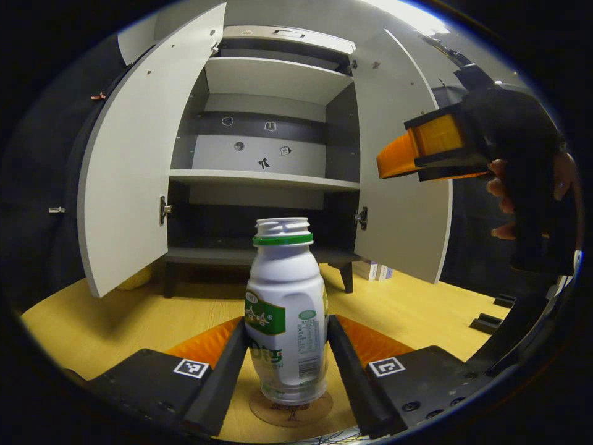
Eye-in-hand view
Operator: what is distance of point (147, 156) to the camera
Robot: Roughly 24.6 cm.
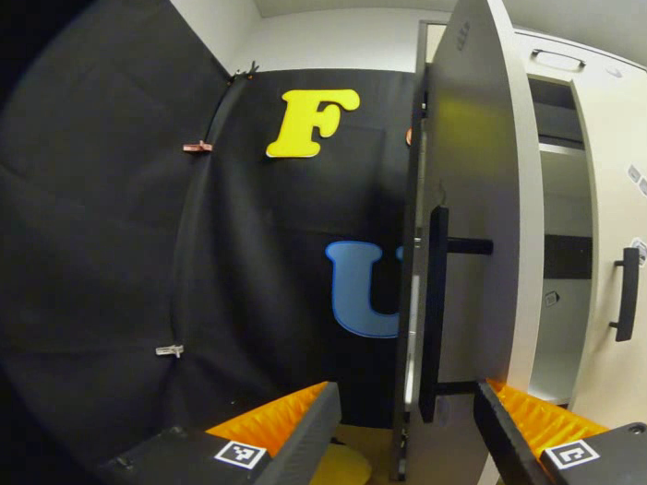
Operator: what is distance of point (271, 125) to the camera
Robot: Roughly 98.2 cm.
